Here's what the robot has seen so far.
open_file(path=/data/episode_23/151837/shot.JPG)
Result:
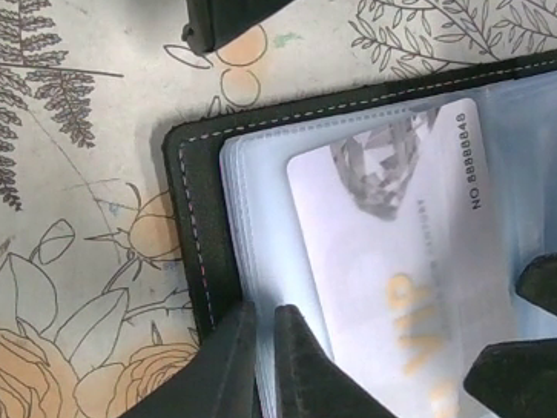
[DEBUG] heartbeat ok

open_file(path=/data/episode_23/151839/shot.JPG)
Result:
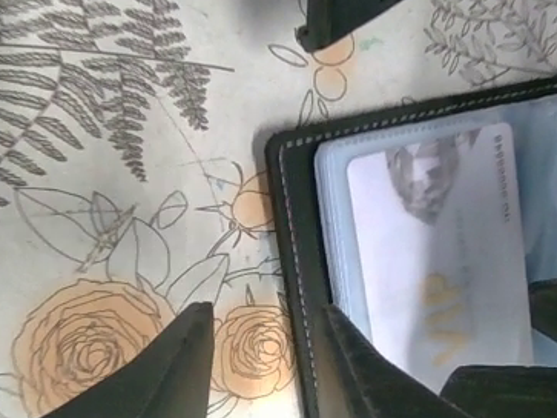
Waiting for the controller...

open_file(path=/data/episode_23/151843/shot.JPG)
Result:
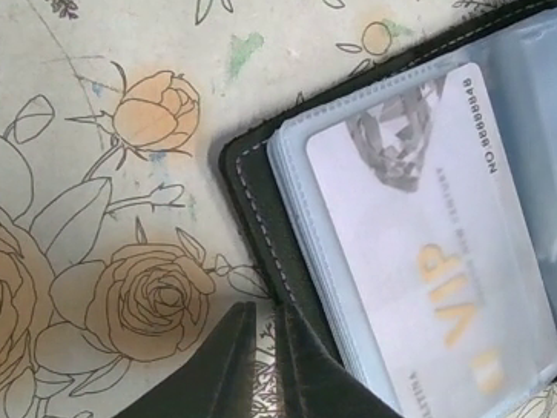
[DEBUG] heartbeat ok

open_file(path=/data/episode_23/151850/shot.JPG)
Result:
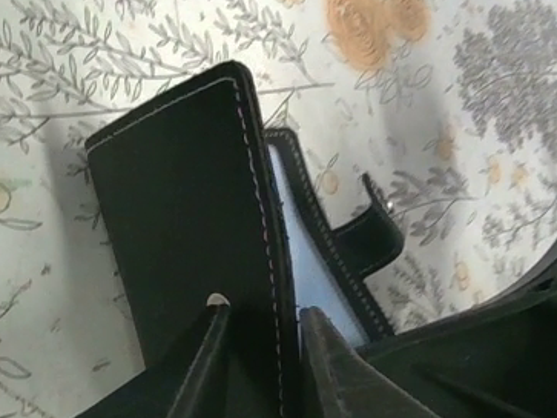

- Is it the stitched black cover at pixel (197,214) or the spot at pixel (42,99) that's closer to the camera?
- The stitched black cover at pixel (197,214)
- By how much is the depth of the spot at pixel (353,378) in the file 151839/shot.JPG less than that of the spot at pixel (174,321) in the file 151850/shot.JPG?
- 6.7 cm
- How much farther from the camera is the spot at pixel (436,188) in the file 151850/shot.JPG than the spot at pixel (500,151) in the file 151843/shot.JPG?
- 15.0 cm
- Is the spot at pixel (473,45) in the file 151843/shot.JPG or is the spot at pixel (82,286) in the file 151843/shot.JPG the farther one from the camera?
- The spot at pixel (473,45) in the file 151843/shot.JPG
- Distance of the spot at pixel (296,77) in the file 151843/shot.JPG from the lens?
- 15.2 cm
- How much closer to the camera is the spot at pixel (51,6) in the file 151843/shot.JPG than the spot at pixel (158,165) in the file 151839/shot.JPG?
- 3.2 cm
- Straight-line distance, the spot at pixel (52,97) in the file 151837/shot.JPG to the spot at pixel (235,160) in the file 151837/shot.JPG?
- 4.0 cm
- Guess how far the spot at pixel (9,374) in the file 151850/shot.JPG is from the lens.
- 16.8 cm
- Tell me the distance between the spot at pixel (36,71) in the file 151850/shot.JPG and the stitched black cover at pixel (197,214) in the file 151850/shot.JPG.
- 7.2 cm
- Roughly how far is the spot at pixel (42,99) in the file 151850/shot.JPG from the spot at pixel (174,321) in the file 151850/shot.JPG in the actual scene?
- 7.4 cm
